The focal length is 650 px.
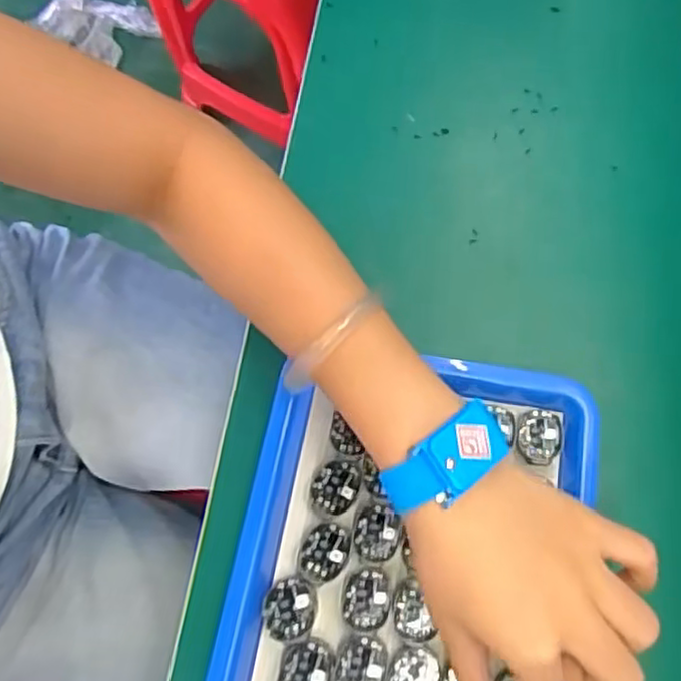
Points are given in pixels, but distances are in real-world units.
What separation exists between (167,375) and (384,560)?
210 millimetres

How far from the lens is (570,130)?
407 mm

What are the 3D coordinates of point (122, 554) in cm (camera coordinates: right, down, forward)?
(-14.5, 14.1, 53.0)

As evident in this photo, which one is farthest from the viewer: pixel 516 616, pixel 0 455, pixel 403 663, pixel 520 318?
pixel 0 455

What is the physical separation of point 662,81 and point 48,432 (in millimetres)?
469

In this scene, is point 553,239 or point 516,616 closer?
point 516,616

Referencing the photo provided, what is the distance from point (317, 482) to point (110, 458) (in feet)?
0.67

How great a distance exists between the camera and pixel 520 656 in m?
0.28

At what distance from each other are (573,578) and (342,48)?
352mm

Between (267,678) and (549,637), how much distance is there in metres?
0.16

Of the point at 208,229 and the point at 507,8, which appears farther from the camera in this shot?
the point at 507,8

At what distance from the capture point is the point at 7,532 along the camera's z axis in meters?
0.50

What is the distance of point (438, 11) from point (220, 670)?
41.6 cm

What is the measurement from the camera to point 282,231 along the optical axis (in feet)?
1.02

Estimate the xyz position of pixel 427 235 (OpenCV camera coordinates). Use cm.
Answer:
(5.7, -6.8, 40.1)

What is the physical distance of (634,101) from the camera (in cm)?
40.3

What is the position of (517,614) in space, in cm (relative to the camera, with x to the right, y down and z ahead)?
(7.4, 10.6, 27.8)

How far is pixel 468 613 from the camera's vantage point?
11.26 inches

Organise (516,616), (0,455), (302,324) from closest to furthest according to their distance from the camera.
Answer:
1. (516,616)
2. (302,324)
3. (0,455)

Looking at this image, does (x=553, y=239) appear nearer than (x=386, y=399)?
No

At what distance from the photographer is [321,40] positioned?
1.433 ft

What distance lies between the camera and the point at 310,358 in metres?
0.32

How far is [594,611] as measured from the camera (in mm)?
284
